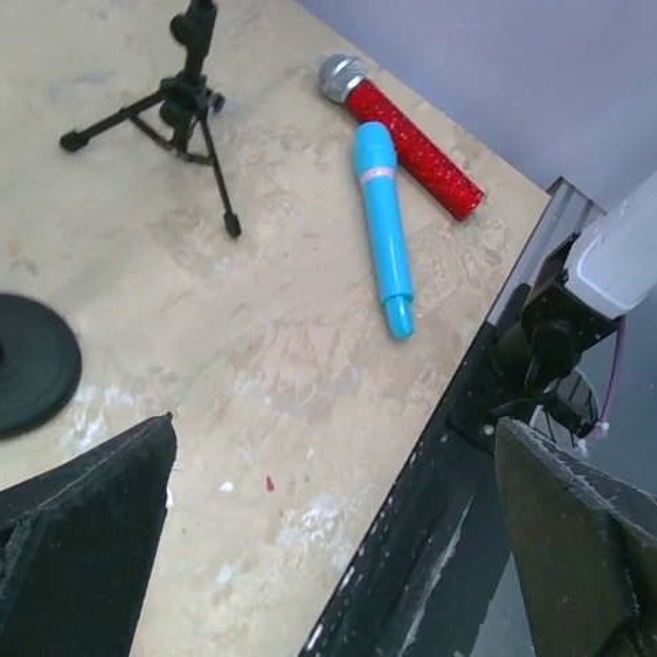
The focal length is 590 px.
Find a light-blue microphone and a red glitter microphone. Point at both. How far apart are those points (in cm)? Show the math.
Light-blue microphone: at (375, 158), depth ≈ 59.4 cm
Red glitter microphone: at (346, 88), depth ≈ 63.6 cm
Offset across the image ≈ 9.4 cm
Depth offset = 63.6 - 59.4 = 4.2 cm
Total distance = √(offset across the image² + depth offset²) = √(9.4² + 4.2²) = 10.3 cm
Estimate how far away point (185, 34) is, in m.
0.413
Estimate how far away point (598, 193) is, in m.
0.739
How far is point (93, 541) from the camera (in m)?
0.101
